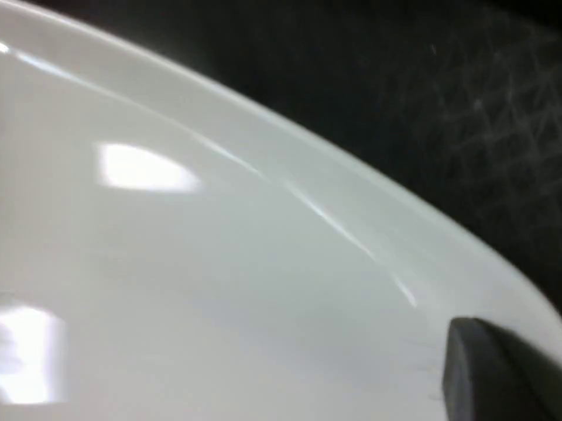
the spot at pixel column 70, row 362 behind the spot at pixel column 226, row 327 (depth): 3 centimetres
depth of the spot at pixel column 93, row 184: 20 centimetres
which nearer the spot at pixel column 344, row 397 or the spot at pixel column 24, row 69: the spot at pixel column 344, row 397
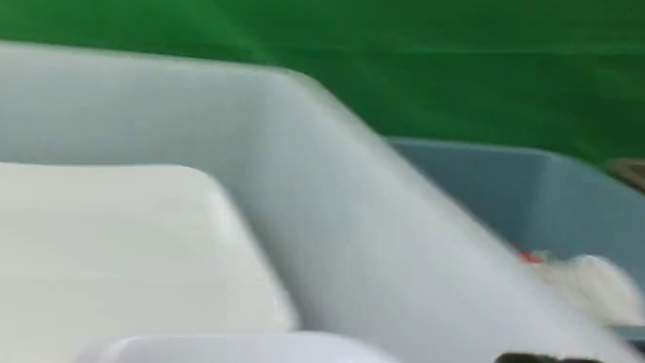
the spot at pixel column 452, row 135 behind the spot at pixel column 171, row 37 (depth): 10 centimetres
depth of the spot at pixel column 118, row 77: 56 centimetres
which nearer the spot at pixel column 278, row 132 or the spot at pixel column 406, row 21: the spot at pixel column 278, row 132
